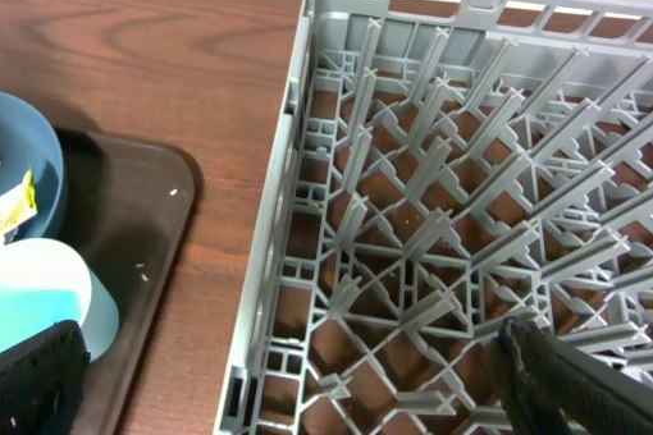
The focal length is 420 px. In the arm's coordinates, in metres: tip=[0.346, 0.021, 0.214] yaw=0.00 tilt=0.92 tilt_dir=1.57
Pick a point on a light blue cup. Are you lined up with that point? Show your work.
Light blue cup: pixel (33, 287)
Spot straight below the gripper: (282, 400)
Offset right in the picture ≈ -0.162 m
Offset up in the picture ≈ 0.062 m
Picture right, in the arm's axes = (cos(yaw), sin(yaw)) = (cos(0.00), sin(0.00)) = (1.000, 0.000)
Picture up, in the arm's axes = (-sin(yaw), cos(yaw)) = (0.000, 1.000)
Move = offset right × picture right + offset up × picture up = -0.162 × (1.000, 0.000) + 0.062 × (0.000, 1.000) = (-0.162, 0.062) m
New position = tip + move = (0.346, 0.021) + (-0.162, 0.062) = (0.184, 0.083) m
Length of the move = √((-0.162)² + 0.062²) = 0.173 m
Lined up (within 0.02 m)? 0.173 ≥ 0.02, so no
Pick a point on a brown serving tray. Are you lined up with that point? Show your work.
Brown serving tray: pixel (133, 189)
Spot straight below the gripper: (282, 400)
Offset right in the picture ≈ -0.131 m
Offset up in the picture ≈ 0.165 m
Picture right, in the arm's axes = (cos(yaw), sin(yaw)) = (cos(0.00), sin(0.00)) = (1.000, 0.000)
Picture up, in the arm's axes = (-sin(yaw), cos(yaw)) = (0.000, 1.000)
Move = offset right × picture right + offset up × picture up = -0.131 × (1.000, 0.000) + 0.165 × (0.000, 1.000) = (-0.131, 0.165) m
New position = tip + move = (0.346, 0.021) + (-0.131, 0.165) = (0.215, 0.186) m
Length of the move = √((-0.131)² + 0.165²) = 0.211 m
Lined up (within 0.02 m)? 0.211 ≥ 0.02, so no
